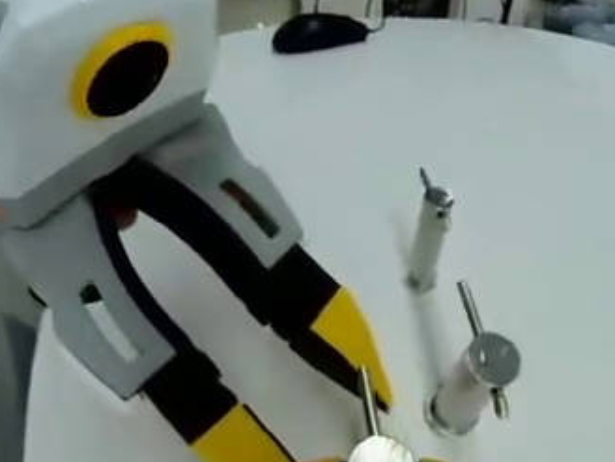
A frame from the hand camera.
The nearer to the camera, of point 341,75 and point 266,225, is point 266,225.
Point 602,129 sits 30.4 centimetres from the camera.
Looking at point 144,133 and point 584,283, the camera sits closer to point 144,133.
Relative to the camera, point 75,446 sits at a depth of 16.2 centimetres.
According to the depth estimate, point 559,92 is 35.0 centimetres from the camera.
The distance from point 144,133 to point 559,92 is 41.6 centimetres.
